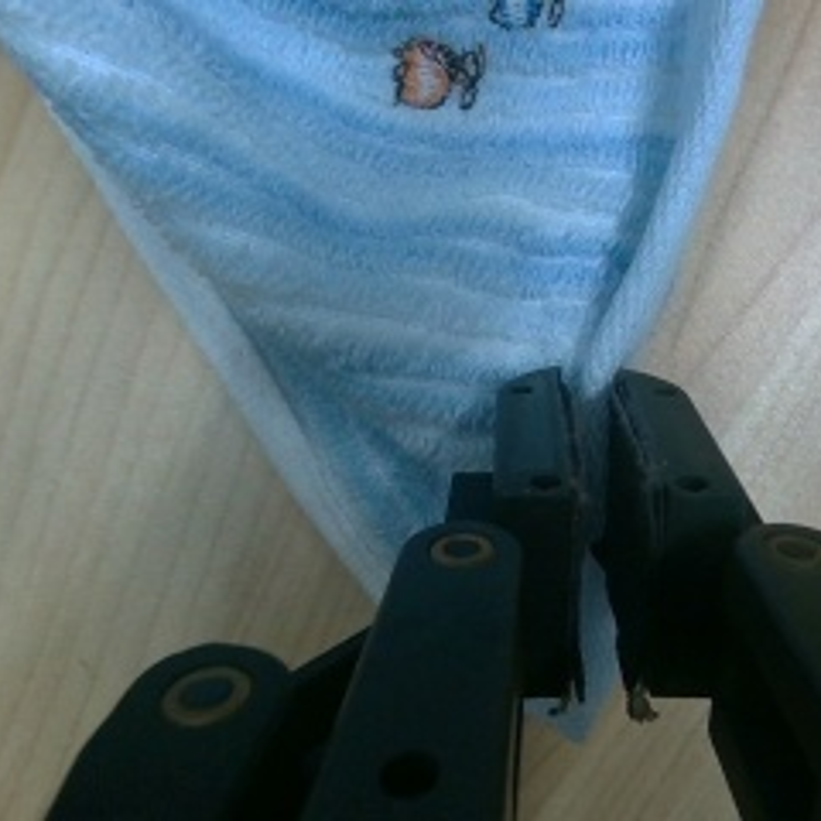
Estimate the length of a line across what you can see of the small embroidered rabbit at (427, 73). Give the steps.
Actual span ≈ 1.1 cm
Edge pixels: (395, 73), (480, 73)
Span in pixels = 480 − 395 = 85 px
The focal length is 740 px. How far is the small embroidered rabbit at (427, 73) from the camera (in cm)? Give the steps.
Depth = focal length × actual span ÷ span in pixels = 740 × 1.1 ÷ 85 = 9.6 cm
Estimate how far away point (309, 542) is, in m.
0.11
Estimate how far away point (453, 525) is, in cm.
7.8
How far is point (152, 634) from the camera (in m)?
0.12
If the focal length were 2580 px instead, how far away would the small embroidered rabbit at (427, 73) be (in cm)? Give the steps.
Depth = focal length × actual span ÷ span in pixels = 2580 × 1.1 ÷ 85 = 33.4 cm
